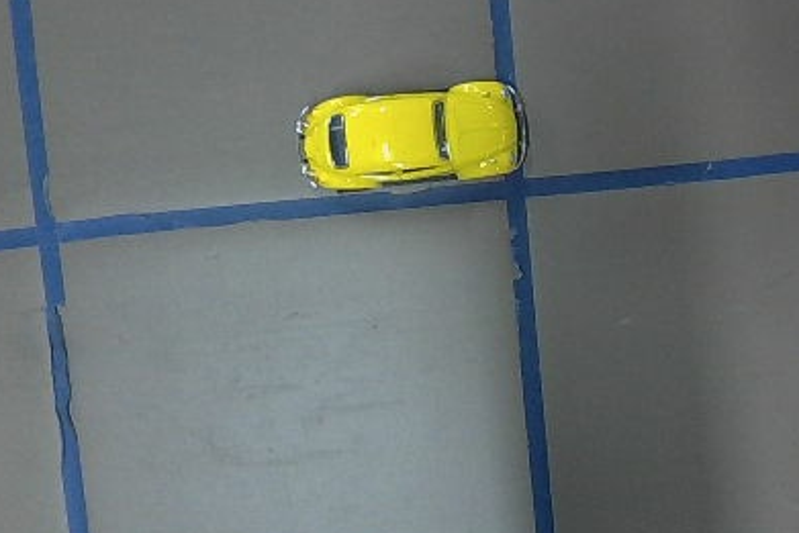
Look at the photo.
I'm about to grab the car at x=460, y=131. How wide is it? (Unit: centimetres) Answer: My estimate is 4.2 centimetres.
